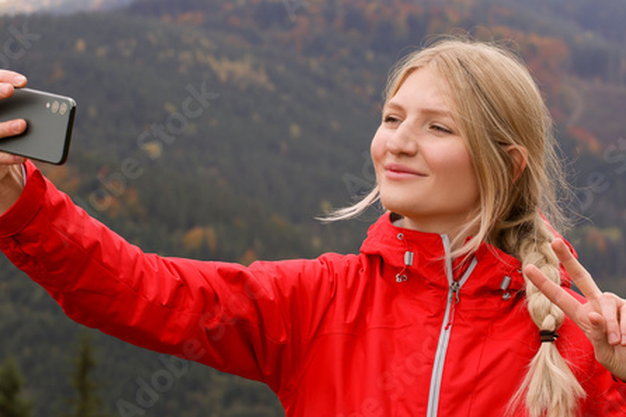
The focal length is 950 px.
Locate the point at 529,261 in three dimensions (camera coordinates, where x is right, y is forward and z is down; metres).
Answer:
(0.55, 2.44, 0.13)

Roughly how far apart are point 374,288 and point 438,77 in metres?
0.60

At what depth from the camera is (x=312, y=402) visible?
8.22 ft

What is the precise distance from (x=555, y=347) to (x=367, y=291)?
50cm

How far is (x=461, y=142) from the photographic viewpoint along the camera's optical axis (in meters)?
2.52

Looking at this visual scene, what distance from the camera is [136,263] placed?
2.31 metres

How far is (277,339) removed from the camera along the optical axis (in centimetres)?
252

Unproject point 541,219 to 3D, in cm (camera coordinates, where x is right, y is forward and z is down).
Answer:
(61, 259, 3)

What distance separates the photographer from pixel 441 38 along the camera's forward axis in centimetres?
297

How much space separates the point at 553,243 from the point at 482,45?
0.61m

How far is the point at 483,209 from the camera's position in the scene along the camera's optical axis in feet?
8.22

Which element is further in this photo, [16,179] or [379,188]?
[379,188]

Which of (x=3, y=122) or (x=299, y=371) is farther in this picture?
(x=299, y=371)

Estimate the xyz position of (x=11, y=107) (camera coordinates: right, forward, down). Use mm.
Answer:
(-709, 2198, -238)

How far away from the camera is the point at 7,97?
2.20 m

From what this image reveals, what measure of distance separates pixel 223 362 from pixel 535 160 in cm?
100

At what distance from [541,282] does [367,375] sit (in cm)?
56

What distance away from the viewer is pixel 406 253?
2.51 m

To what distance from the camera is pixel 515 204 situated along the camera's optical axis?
2.69m

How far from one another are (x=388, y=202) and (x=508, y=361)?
0.50m

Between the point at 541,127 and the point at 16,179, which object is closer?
the point at 16,179
